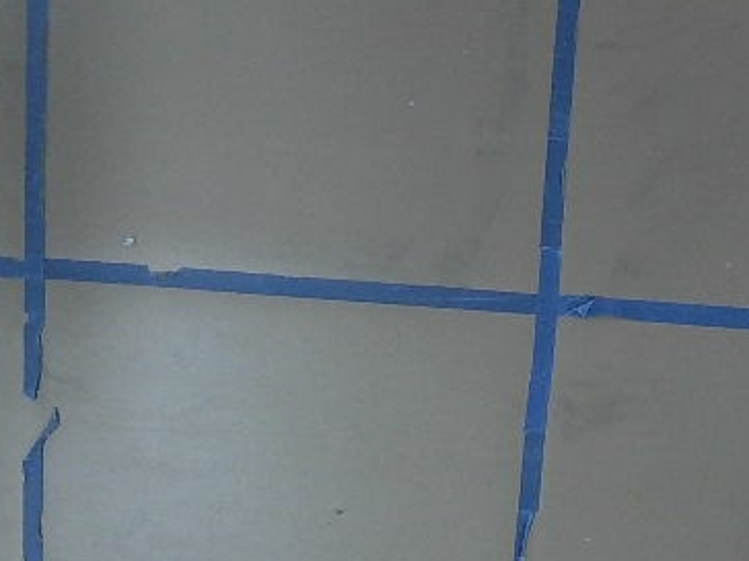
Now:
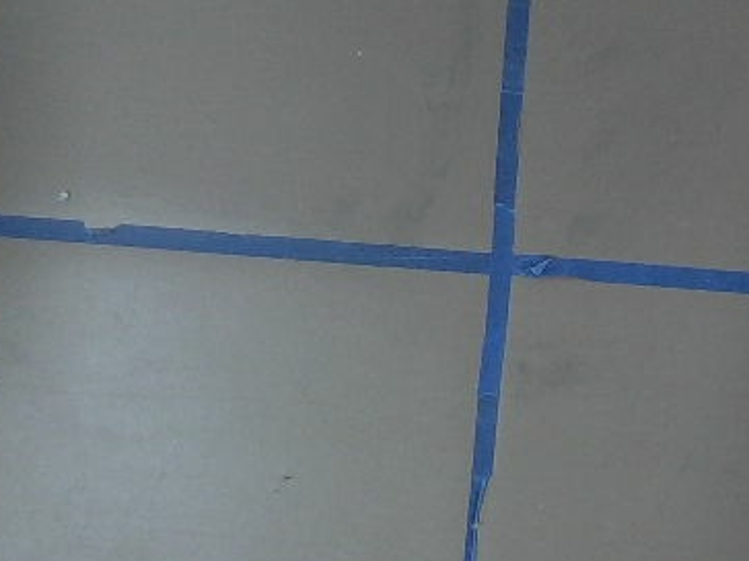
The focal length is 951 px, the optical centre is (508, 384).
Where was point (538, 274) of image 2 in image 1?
[583, 314]
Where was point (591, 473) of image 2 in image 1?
[636, 508]
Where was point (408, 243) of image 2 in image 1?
[457, 284]
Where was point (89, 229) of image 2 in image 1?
[153, 272]
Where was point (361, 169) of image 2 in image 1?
[412, 214]
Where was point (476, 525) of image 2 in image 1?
[522, 558]
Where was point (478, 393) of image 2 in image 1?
[525, 430]
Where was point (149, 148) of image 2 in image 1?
[210, 196]
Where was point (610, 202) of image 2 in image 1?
[653, 244]
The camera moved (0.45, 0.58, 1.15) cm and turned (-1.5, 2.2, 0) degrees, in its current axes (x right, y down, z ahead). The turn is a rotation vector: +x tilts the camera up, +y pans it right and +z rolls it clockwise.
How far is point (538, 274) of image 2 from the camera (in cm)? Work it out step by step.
In image 1: (583, 314)
Lens distortion: small
With the camera's turn undone = (583, 314) rotated by (1.5, -2.2, 0) degrees = (546, 289)
Disparity in y = 289 - 274 = 15 px
Pixels from centre = 289 - 384 = -95 px
Depth = (focal length · move down - pixels from centre · move ahead) / disparity = (951 · 0.58 - (-95) · 1.15) / 15 = (551.58 - (-109.25)) / 15 = 660.83 / 15 = 44.1 cm
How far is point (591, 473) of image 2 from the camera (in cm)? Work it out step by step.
In image 1: (636, 508)
Lens distortion: small
With the camera's turn undone = (636, 508) rotated by (1.5, -2.2, 0) degrees = (599, 482)
Disparity in y = 482 - 473 = 9 px, too small to triangulate
Depth ≈ 45.8 cm
